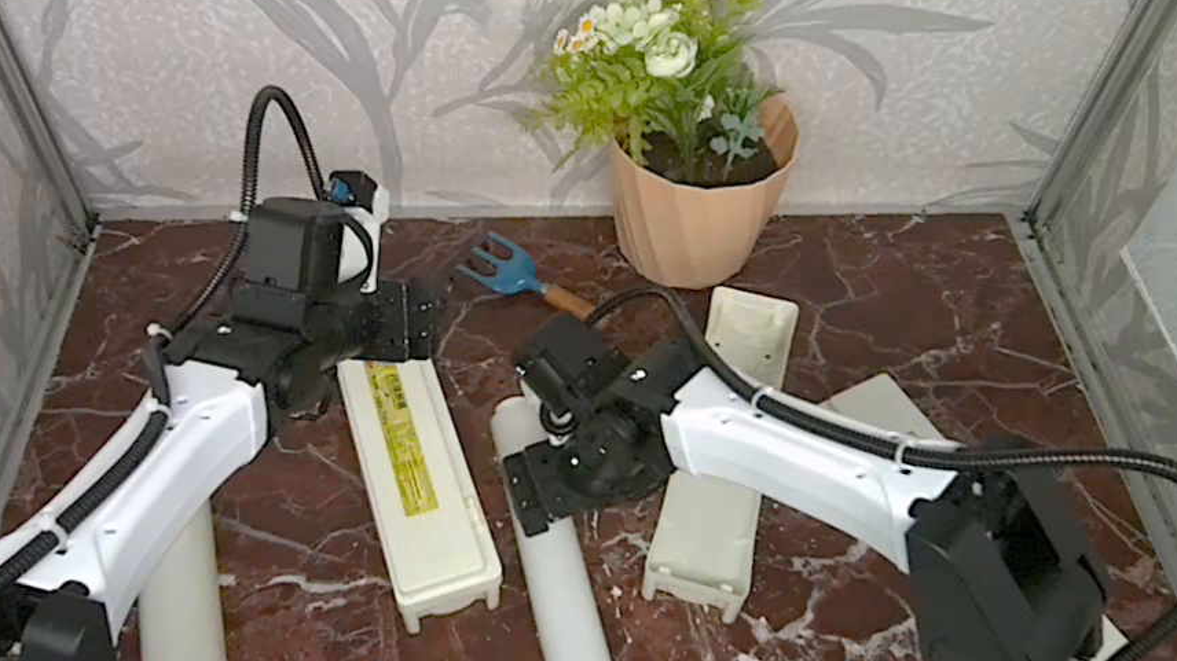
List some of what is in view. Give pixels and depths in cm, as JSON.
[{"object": "potted green plant", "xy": [664, 79], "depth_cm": 93.3}]
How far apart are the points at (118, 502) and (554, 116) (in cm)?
67.4
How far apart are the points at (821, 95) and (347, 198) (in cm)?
63.1
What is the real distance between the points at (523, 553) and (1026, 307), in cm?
66.1
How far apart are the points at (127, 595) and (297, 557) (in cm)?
47.0
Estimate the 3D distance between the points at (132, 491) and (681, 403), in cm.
32.7
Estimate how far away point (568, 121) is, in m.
1.062
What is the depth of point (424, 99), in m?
1.154
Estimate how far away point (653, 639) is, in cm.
89.8
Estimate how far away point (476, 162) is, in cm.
122.0
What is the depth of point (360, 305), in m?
0.777
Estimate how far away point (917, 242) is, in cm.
120.8
